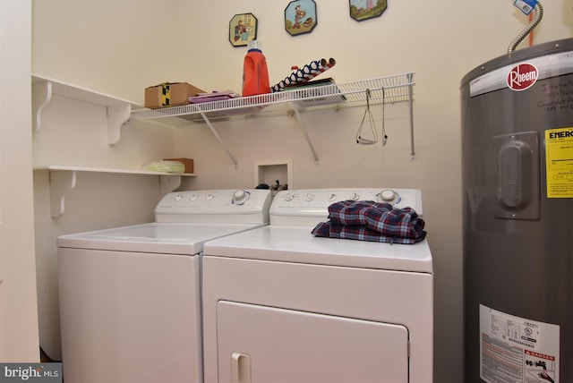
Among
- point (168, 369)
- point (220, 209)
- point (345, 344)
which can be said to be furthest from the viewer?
point (220, 209)

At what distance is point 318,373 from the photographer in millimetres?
881

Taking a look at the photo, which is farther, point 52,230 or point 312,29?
point 312,29

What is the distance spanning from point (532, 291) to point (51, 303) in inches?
75.5

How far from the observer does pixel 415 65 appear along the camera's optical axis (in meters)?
1.62

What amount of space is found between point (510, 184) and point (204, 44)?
196cm

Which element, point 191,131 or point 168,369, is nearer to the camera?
point 168,369

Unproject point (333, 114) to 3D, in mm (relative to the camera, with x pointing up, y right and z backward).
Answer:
(449, 273, -1778)

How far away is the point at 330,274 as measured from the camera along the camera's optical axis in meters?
0.87

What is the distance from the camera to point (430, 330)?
0.78 metres

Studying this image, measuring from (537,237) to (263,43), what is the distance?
1727 millimetres

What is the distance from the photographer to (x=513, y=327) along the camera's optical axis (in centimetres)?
100

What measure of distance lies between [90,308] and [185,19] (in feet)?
6.31

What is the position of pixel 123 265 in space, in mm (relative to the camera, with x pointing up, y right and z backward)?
(-269, -596, -1118)

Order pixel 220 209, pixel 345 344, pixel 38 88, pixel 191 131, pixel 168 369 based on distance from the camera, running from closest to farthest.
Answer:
pixel 345 344 < pixel 168 369 < pixel 38 88 < pixel 220 209 < pixel 191 131

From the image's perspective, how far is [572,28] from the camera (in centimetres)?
136

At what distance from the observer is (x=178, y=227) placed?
5.08 ft

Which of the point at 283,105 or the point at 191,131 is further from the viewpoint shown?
the point at 191,131

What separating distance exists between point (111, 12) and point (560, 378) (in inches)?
98.4

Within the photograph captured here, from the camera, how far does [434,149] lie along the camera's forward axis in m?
1.58

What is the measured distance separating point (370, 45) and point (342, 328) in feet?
4.92

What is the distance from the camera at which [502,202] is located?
101cm

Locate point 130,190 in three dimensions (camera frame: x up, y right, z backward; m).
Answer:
(0.01, -0.94, -1.85)
